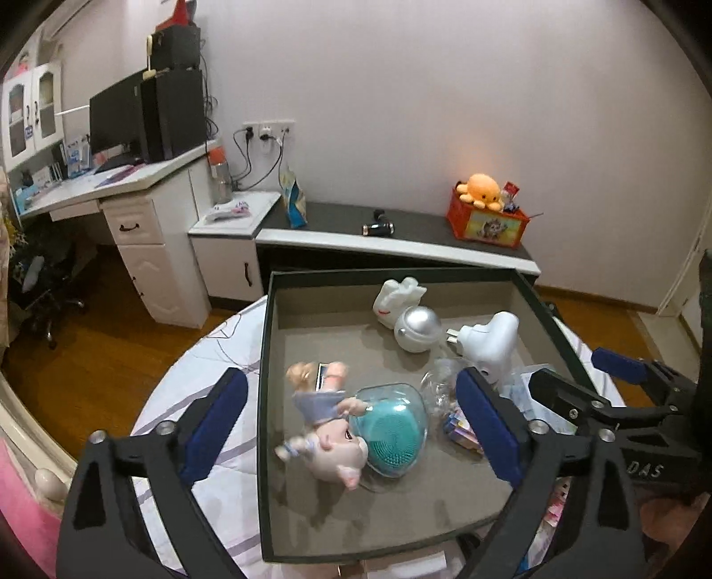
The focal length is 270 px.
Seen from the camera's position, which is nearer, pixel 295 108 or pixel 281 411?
pixel 281 411

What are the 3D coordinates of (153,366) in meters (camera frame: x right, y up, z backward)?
(-0.858, -0.320, -0.945)

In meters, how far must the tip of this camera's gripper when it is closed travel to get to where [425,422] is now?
0.099

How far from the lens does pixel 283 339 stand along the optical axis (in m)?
0.258

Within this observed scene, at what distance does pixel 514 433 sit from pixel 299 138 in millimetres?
1235

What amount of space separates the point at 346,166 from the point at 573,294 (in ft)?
5.616

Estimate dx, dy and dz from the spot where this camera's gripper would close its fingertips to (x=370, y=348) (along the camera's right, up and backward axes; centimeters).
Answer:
(2.0, -1.8, -12.8)

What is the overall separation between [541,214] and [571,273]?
1.823 feet

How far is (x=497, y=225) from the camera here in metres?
1.001

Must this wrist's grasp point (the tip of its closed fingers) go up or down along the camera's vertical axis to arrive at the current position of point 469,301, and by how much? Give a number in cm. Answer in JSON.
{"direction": "up", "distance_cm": 2.5}

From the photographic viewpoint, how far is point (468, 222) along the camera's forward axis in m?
1.015

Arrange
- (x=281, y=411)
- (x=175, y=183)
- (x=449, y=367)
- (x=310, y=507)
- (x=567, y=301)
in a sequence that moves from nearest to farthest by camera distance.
1. (x=310, y=507)
2. (x=281, y=411)
3. (x=449, y=367)
4. (x=175, y=183)
5. (x=567, y=301)

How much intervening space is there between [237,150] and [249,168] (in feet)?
0.353

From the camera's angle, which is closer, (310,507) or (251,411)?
(310,507)

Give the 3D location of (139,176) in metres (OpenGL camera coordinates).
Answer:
(-0.712, 0.395, -0.664)

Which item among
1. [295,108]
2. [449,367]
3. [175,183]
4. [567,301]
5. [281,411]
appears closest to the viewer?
[281,411]

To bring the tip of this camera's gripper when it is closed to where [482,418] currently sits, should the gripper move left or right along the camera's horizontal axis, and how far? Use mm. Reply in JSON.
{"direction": "right", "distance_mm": 48}

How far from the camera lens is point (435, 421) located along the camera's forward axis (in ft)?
0.668

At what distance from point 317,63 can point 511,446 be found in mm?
1237

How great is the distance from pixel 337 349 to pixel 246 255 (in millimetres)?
867

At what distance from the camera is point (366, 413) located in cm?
17.8

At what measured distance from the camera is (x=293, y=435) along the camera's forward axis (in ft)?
0.622

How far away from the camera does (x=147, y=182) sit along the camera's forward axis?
0.655 meters

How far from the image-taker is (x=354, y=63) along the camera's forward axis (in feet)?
2.650

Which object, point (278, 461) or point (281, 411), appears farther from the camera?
point (281, 411)

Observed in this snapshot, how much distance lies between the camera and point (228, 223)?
3.216 ft

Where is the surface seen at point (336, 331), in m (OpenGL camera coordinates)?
(-0.013, -0.038, -0.271)
